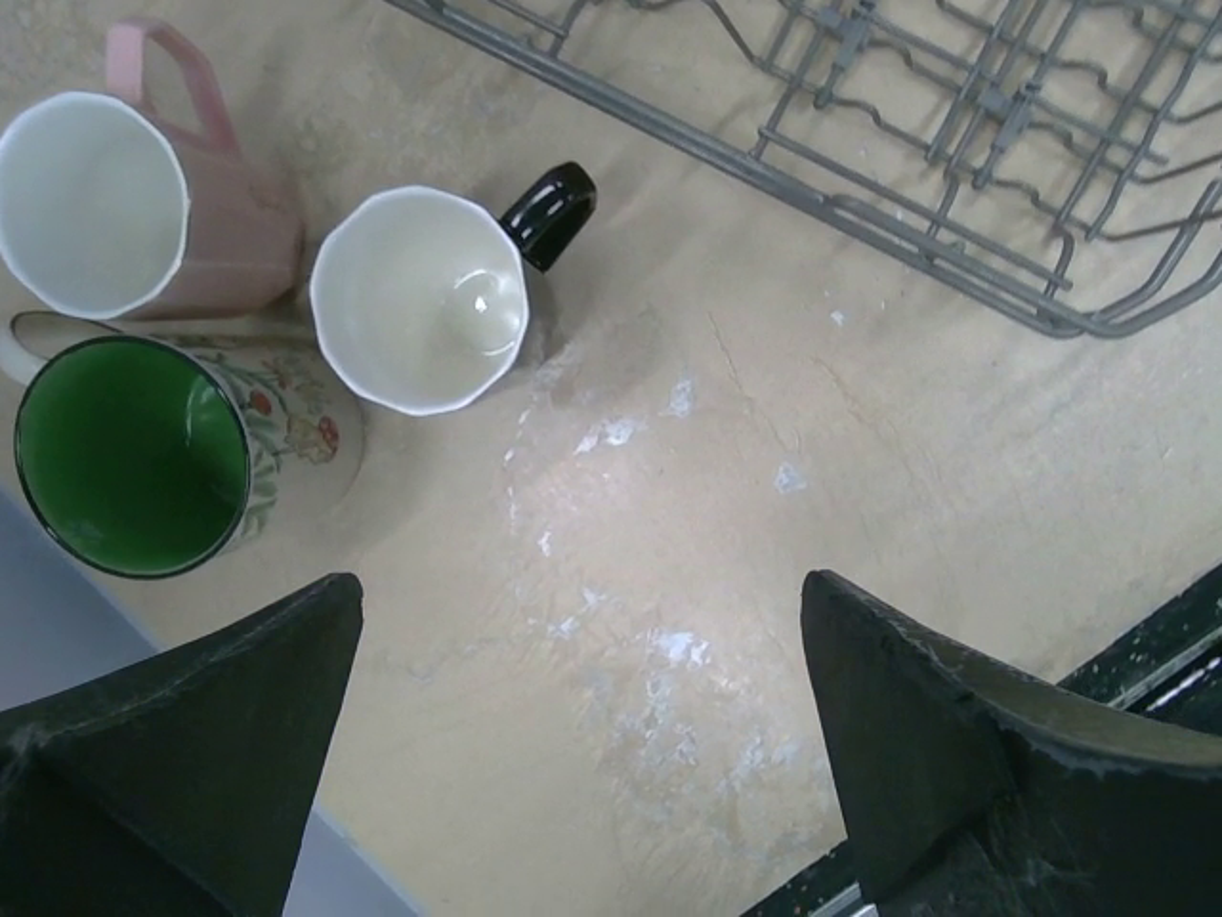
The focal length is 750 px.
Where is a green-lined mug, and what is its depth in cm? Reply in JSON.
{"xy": [167, 447], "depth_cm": 38.2}
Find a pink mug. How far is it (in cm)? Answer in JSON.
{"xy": [134, 214], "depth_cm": 31.6}
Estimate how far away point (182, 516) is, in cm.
36.4
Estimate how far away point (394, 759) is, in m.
0.434
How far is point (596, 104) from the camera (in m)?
0.365
